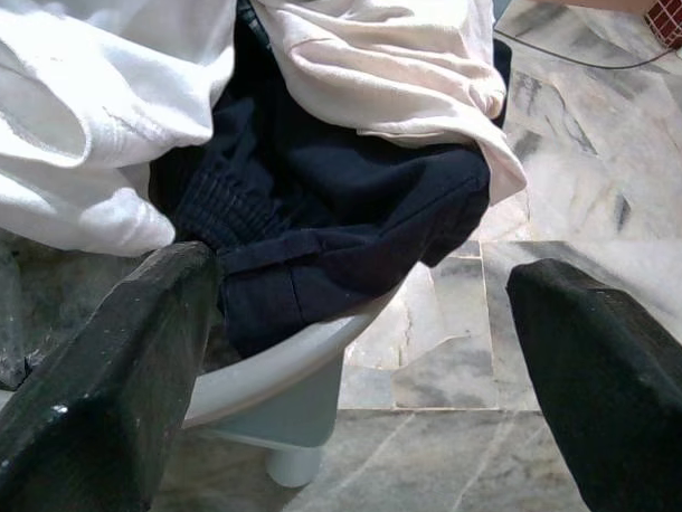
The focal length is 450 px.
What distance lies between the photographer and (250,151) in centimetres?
24.6

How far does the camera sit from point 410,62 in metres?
0.21

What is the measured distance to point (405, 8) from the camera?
22.8 centimetres

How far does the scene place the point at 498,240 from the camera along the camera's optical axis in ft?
3.28

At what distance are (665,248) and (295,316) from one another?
1.19 metres

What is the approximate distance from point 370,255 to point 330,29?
116 mm

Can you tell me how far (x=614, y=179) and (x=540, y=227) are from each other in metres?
0.30

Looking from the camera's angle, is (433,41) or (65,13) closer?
(65,13)

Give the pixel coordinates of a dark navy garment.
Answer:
[337,226]

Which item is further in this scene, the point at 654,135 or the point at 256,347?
the point at 654,135

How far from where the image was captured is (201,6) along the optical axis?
20.5cm

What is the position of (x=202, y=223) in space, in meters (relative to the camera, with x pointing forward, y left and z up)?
(0.227, 0.070, 0.016)

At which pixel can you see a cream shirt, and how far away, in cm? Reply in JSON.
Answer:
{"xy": [394, 68], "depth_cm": 21.3}

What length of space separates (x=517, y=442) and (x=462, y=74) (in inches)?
29.52

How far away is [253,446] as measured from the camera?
72.3 centimetres

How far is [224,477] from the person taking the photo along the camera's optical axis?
27.53 inches

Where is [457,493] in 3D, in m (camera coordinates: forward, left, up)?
(0.748, -0.194, -0.395)

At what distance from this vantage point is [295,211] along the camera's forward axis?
0.24m
